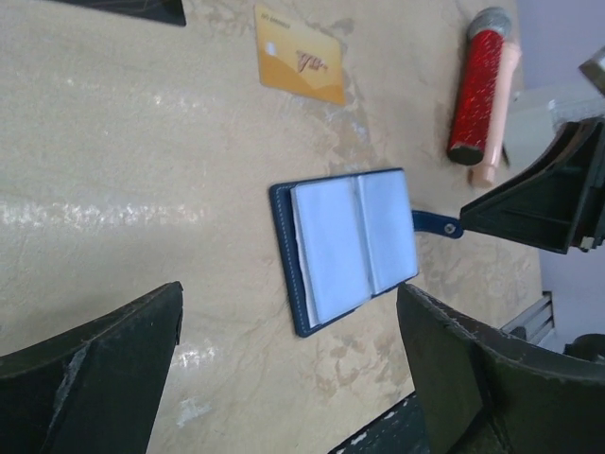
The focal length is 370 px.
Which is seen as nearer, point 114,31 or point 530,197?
point 114,31

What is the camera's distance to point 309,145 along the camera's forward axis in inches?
10.50

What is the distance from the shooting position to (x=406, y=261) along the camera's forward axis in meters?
0.33

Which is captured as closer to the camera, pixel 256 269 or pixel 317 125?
pixel 256 269

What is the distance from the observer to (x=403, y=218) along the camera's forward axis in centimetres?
32.5

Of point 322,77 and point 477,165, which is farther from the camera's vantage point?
point 477,165

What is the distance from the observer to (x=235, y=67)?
225mm

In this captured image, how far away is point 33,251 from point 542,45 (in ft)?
2.76

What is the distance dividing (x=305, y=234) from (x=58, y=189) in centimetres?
14.0

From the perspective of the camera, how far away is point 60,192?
0.16 meters

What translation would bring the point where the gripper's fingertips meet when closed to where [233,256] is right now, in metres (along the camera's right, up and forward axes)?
(-0.036, 0.009, 0.068)

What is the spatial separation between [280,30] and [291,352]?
21.9 centimetres

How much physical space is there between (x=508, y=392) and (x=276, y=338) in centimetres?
18.2

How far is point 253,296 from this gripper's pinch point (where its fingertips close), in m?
0.08

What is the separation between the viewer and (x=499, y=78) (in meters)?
0.48

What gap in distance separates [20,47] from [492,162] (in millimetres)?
462

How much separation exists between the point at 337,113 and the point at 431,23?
0.761ft

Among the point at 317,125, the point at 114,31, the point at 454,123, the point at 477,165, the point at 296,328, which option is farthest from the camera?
the point at 477,165

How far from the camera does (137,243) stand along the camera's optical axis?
178mm

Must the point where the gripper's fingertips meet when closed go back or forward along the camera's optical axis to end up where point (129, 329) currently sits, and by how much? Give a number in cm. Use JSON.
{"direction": "back", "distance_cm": 4.7}

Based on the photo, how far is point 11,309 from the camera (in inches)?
5.62

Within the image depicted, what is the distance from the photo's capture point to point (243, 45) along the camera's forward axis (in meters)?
0.23

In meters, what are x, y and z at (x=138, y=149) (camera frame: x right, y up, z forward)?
(-0.084, 0.040, 0.181)

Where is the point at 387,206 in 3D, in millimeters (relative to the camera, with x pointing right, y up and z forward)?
(66, 20, 312)

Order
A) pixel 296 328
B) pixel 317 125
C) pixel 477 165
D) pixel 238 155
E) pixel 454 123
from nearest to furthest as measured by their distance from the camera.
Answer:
1. pixel 238 155
2. pixel 296 328
3. pixel 317 125
4. pixel 454 123
5. pixel 477 165

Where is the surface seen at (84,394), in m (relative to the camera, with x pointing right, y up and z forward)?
(-0.050, -0.037, 0.081)

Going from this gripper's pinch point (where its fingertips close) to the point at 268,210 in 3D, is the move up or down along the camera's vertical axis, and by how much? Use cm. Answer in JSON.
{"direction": "up", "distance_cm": 3.7}
